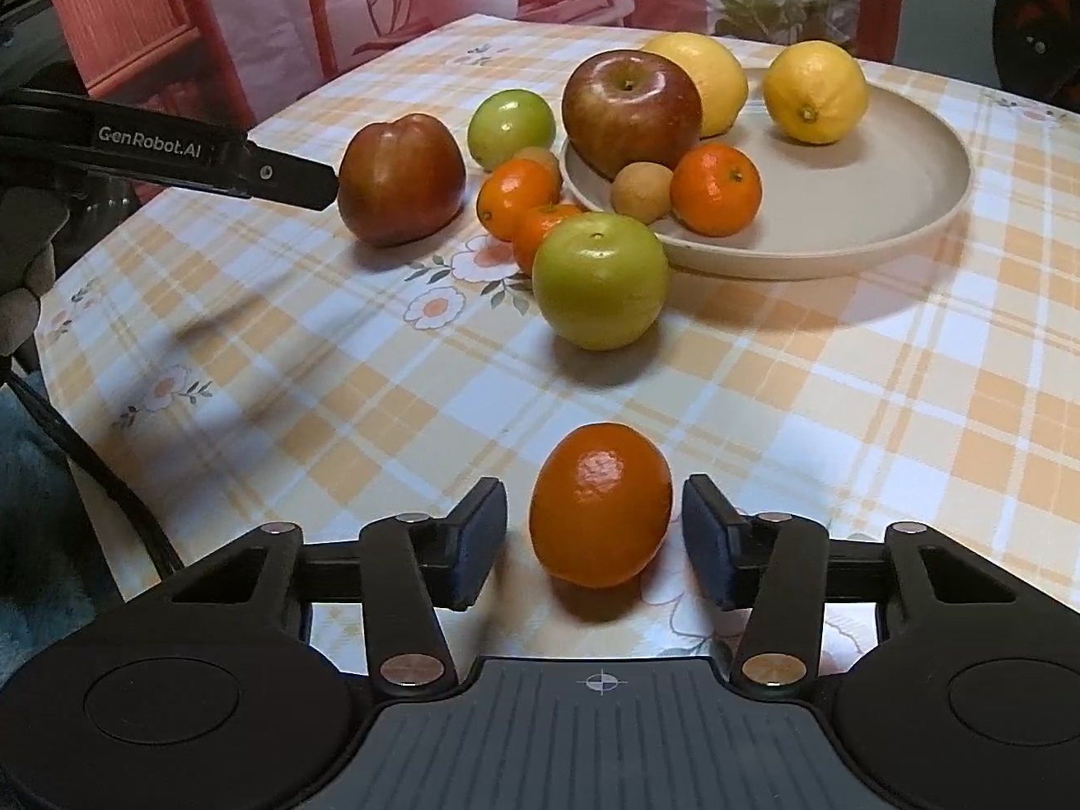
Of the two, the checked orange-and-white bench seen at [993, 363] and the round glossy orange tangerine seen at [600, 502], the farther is the checked orange-and-white bench.
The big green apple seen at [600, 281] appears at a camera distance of 192 mm.
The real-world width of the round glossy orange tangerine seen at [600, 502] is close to 31 mm.
